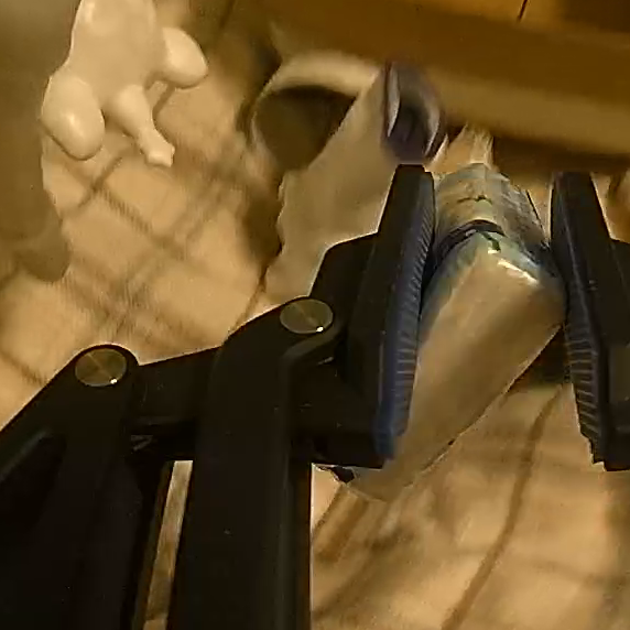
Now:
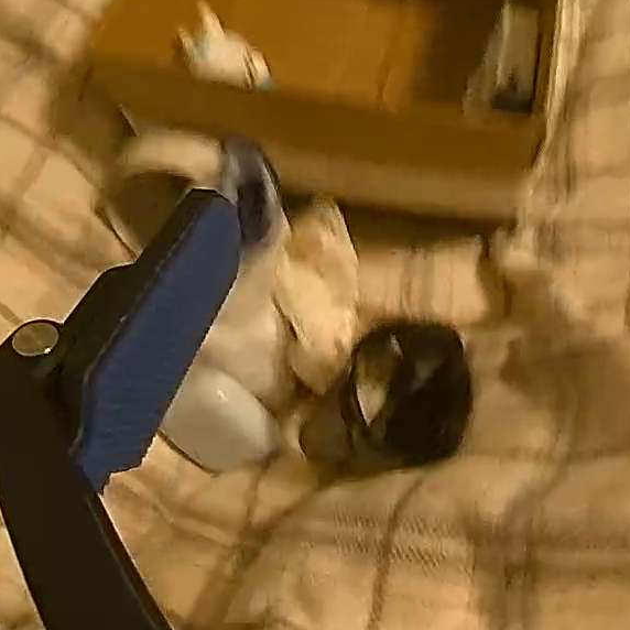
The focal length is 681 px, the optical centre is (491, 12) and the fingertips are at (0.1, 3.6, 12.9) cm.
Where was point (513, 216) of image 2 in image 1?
out of view
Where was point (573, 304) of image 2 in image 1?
out of view
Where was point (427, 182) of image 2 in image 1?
[576, 114]
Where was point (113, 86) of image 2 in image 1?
[272, 1]
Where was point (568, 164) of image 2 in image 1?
out of view
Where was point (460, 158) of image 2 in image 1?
[613, 89]
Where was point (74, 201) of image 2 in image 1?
[214, 118]
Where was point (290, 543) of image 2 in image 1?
[430, 462]
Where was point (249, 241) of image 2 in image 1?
[406, 162]
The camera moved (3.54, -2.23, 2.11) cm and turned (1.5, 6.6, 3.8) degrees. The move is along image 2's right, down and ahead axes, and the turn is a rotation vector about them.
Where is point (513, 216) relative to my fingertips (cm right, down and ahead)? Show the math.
Same point in image 1: out of view, so can't triangulate
Depth ≈ 33.2 cm
Right of the camera ≈ 1.1 cm
Down from the camera ≈ 10.3 cm
Offset = (right, down, depth) - fingertips = (1.1, 10.3, 33.2) - (0.1, 3.6, 12.9) = (1.0, 6.7, 20.3) cm
Would the fingertips close on that exact spot? no
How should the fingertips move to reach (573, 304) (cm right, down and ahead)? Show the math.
Same point in image 1: out of view, so can't triangulate
Depth ≈ 26.0 cm
Right of the camera ≈ 3.4 cm
Down from the camera ≈ 12.0 cm
Offset = (right, down, depth) - fingertips = (3.4, 12.0, 26.0) - (0.1, 3.6, 12.9) = (3.3, 8.4, 13.1) cm
Would the fingertips close on that exact spot? no
